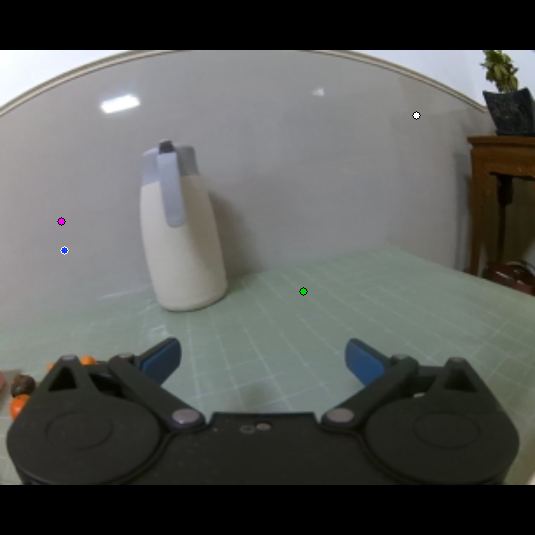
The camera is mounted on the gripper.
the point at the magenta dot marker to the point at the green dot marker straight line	50.4 cm
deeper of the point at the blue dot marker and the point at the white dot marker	the point at the white dot marker
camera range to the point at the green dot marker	42.4 cm
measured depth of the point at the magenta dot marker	40.9 cm
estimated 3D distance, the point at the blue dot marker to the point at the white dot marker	97.4 cm
